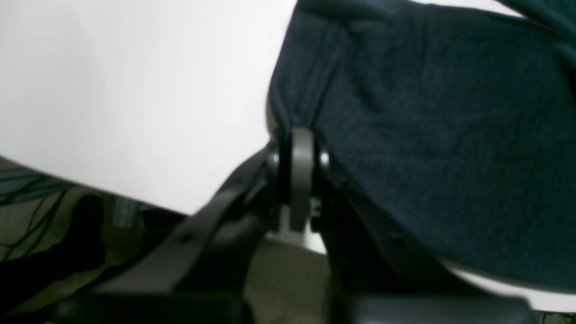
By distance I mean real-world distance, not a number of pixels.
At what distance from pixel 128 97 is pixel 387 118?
0.135 meters

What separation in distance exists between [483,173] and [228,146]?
136 mm

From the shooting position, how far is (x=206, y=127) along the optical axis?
12.5cm

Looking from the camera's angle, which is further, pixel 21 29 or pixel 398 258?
pixel 21 29

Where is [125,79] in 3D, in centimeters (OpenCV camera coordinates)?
(-8.5, -4.3, 12.4)

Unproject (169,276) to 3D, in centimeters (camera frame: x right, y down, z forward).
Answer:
(-2.6, 2.3, 5.1)

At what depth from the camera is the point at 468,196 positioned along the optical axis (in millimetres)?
131

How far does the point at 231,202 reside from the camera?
7.4cm

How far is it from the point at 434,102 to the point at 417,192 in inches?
1.96

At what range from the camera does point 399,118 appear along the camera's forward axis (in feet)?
0.430

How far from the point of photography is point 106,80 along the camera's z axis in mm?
124

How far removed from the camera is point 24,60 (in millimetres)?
121

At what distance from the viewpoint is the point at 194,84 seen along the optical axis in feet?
0.410

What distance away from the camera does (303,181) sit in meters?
0.096

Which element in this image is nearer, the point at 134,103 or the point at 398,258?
the point at 398,258

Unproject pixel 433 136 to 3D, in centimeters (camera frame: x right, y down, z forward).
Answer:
(7.5, -1.5, 13.1)

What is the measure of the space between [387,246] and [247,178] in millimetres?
49

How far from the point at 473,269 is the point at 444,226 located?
0.029 meters

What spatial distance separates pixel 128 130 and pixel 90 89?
0.029 m

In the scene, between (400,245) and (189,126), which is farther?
(189,126)

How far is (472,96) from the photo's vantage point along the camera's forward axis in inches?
5.19
